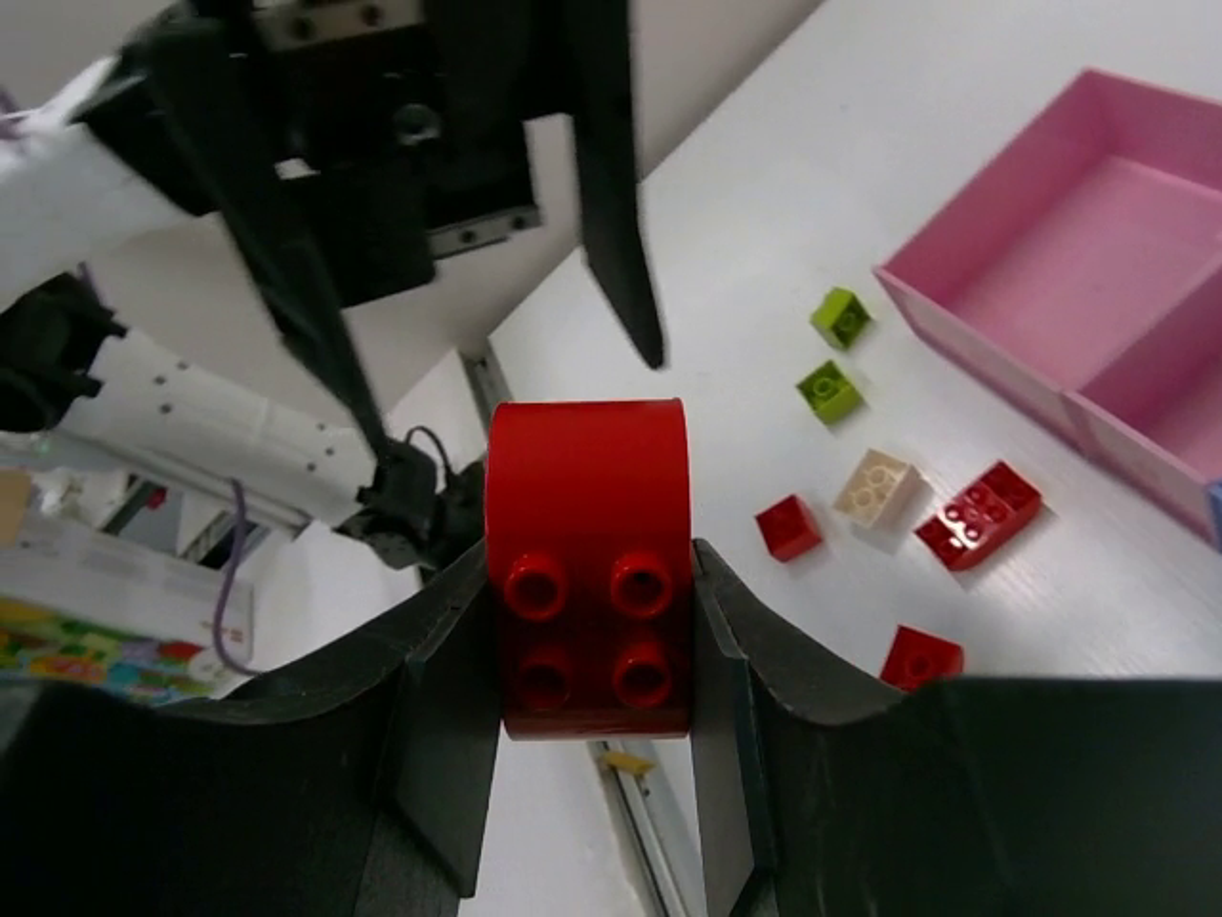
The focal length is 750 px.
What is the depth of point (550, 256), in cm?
85.0
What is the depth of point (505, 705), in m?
0.12
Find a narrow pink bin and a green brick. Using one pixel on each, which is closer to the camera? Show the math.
Narrow pink bin: pixel (1066, 276), depth ≈ 46.0 cm
Green brick: pixel (829, 392), depth ≈ 51.0 cm
Depths: 46.0 < 51.0
Closer to the camera: narrow pink bin
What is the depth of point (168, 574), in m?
0.85
